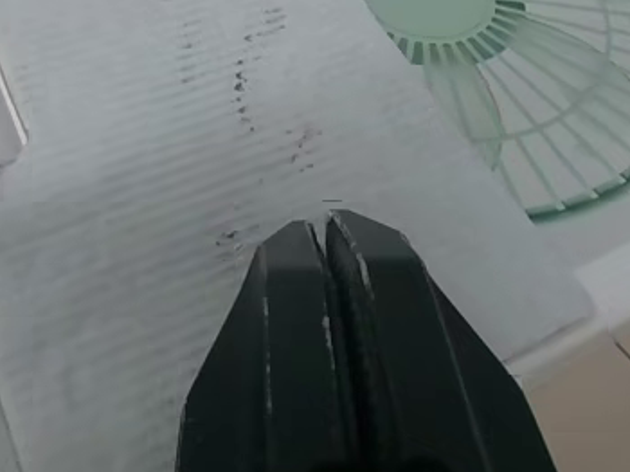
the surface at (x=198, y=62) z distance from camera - 0.115 m
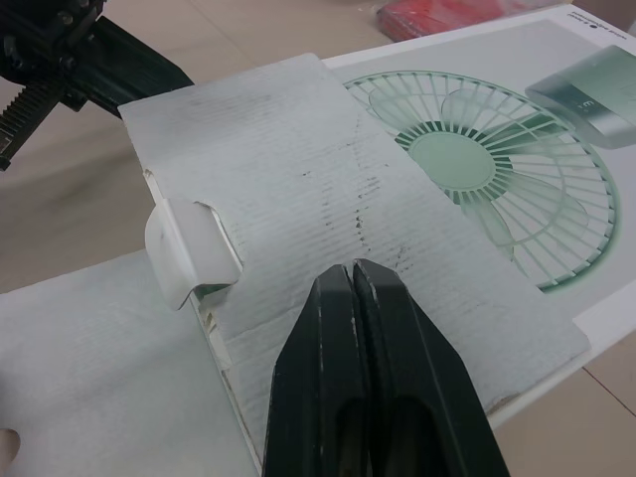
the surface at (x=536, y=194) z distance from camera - 0.121 m
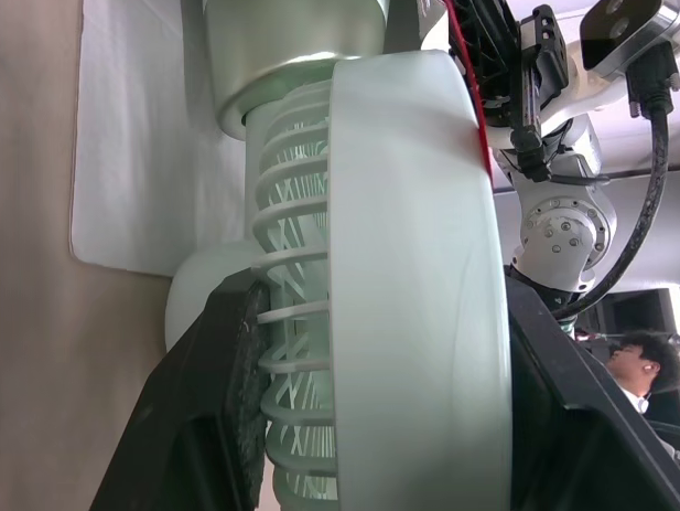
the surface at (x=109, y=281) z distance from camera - 0.106 m
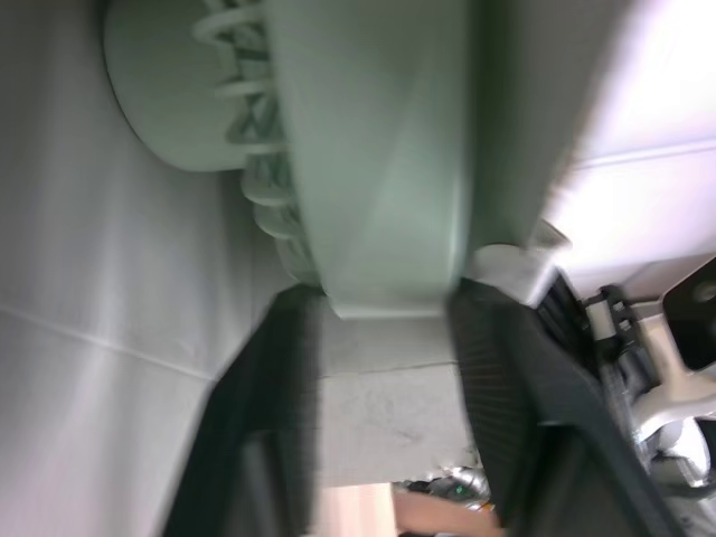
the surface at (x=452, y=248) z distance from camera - 0.076 m
